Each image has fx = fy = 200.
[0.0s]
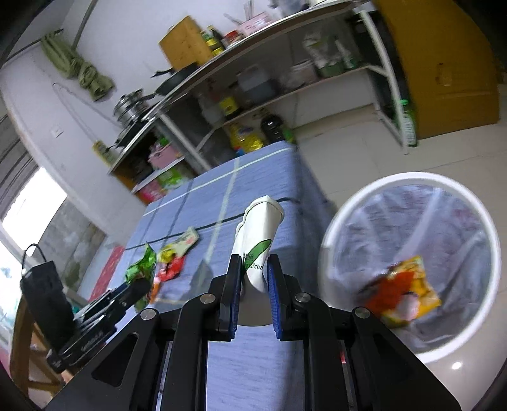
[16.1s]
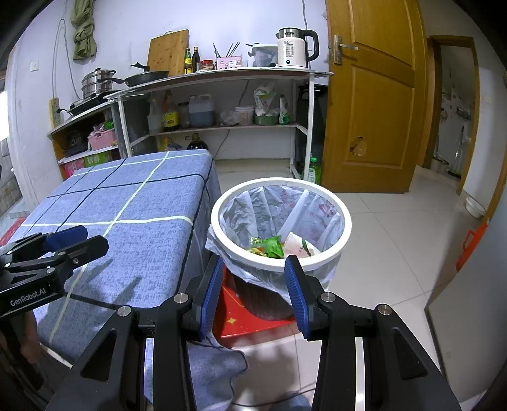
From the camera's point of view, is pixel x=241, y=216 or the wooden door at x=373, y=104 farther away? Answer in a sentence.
It's the wooden door at x=373, y=104.
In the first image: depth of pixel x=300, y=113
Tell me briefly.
Estimated at 1.099m.
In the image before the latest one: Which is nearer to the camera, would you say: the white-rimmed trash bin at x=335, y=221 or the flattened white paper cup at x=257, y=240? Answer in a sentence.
The flattened white paper cup is closer.
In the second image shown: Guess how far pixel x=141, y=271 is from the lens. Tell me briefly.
Somewhere near 0.197m.
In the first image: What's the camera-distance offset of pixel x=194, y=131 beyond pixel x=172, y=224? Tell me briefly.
Looks like 0.541m.
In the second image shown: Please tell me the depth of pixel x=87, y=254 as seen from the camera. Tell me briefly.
Somewhere near 0.112m.
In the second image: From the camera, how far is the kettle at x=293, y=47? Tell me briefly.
0.633m, roughly.
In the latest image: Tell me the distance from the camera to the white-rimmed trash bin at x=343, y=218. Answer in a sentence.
The camera is 0.310m from the white-rimmed trash bin at x=343, y=218.
